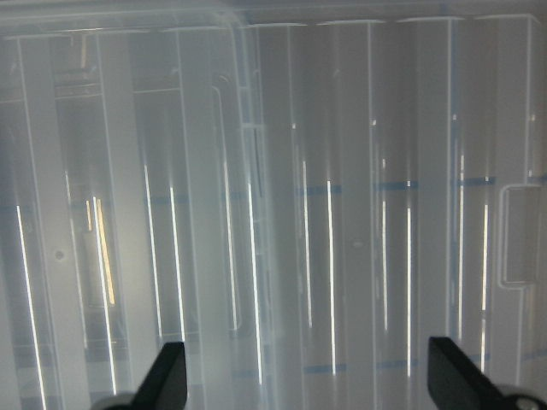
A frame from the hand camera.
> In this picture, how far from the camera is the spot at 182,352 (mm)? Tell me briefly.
140 mm.
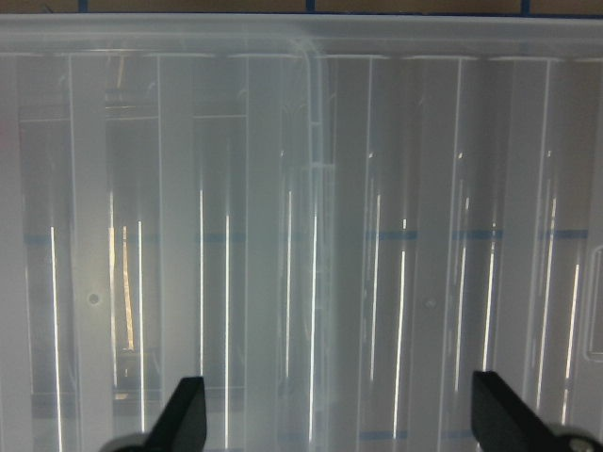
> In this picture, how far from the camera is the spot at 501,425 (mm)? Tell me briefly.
123 mm.
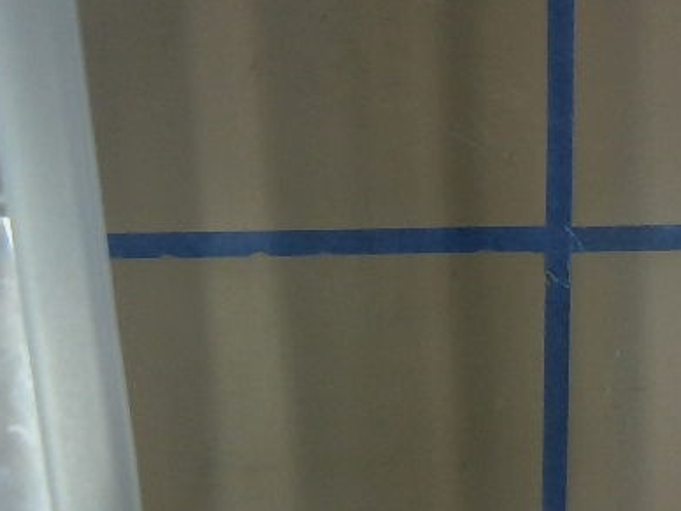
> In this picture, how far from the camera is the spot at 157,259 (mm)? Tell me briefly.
322 mm.
